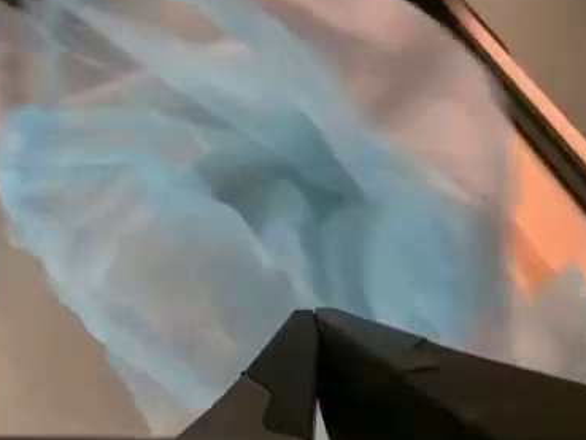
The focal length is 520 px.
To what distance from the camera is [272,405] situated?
2.49 inches

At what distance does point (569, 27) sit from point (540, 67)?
152 millimetres

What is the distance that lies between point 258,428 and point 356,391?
2.3 cm

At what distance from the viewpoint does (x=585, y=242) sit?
460 millimetres

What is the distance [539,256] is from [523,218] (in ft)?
0.127

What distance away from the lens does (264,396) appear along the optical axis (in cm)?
6.6

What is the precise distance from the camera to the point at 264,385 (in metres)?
0.069

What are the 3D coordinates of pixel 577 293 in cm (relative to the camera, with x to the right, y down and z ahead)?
(22.6, 5.9, 41.8)

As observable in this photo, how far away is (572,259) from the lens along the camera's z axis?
45.6 cm

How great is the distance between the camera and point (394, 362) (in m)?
0.072

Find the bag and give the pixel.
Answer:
[229, 158]

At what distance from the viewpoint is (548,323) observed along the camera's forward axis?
0.415 m

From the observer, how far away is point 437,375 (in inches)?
2.64

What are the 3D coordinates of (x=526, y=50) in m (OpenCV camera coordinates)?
(0.658, -0.479, 1.502)
